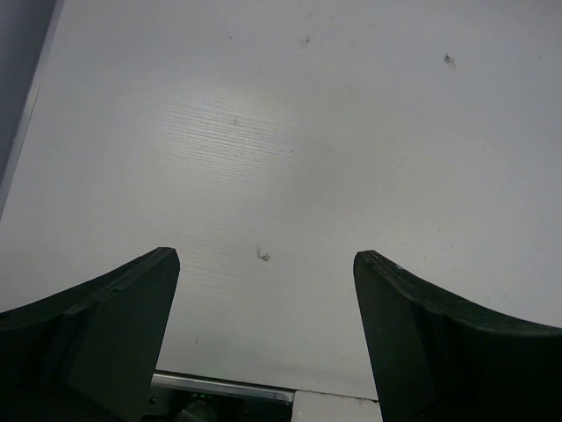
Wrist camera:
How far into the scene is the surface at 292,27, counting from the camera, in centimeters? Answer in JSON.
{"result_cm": 42.2}
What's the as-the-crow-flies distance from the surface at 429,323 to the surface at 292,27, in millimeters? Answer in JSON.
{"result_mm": 429}
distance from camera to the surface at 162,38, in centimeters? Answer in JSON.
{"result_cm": 39.9}
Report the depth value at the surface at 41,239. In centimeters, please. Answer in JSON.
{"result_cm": 35.9}
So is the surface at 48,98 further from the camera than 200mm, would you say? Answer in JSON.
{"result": true}
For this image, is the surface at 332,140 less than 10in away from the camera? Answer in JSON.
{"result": false}
